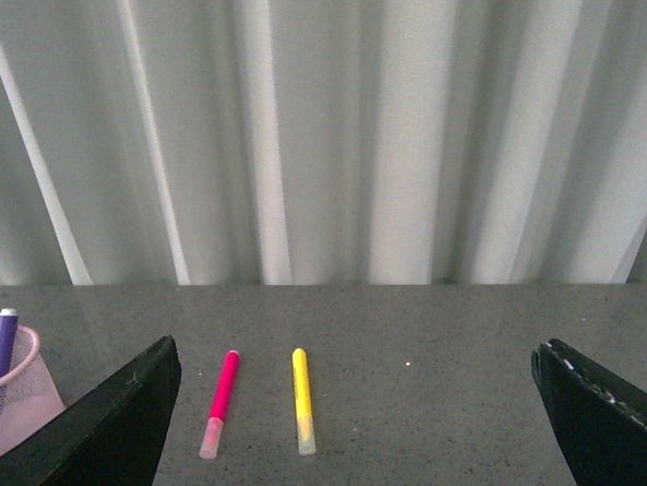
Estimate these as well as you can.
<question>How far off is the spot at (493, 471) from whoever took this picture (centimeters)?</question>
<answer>about 37.8 cm</answer>
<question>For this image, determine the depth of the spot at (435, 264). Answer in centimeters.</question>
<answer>about 67.3 cm</answer>
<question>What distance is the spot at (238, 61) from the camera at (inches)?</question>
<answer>about 21.0 in</answer>
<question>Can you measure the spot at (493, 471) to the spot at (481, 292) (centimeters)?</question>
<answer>about 29.5 cm</answer>
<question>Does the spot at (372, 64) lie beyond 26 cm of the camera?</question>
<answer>yes</answer>
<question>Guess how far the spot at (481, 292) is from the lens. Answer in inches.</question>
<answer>about 24.8 in</answer>
